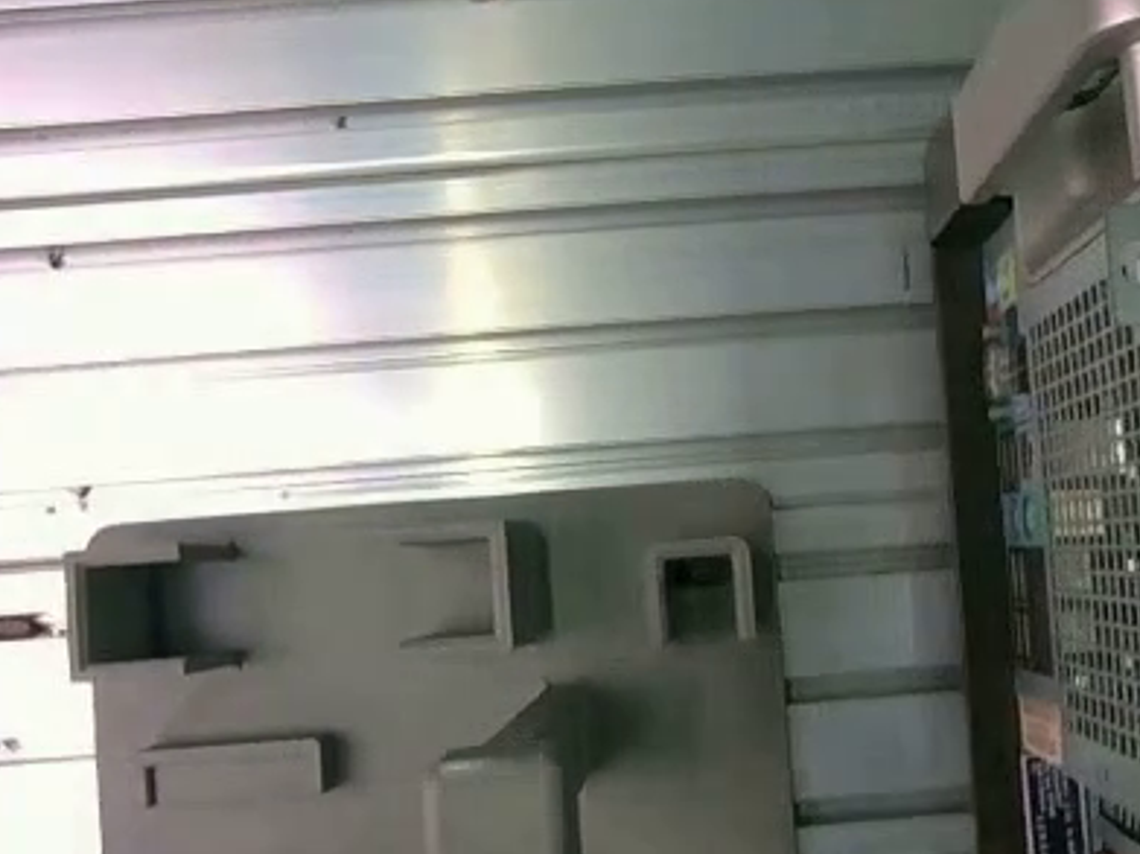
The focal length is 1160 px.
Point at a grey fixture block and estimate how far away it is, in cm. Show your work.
Position in the image: (281, 768)
Edge pixels: (144, 778), (324, 768)
Size in the image = √((324 − 144)² + (778 − 768)²) = 180 px
Physical size ≈ 5.6 cm
Distance = focal length × physical size ÷ size in the image = 1160 × 5.6 ÷ 180 = 36.1 cm
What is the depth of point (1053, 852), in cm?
35.3
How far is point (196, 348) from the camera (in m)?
0.373
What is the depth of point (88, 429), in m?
0.371
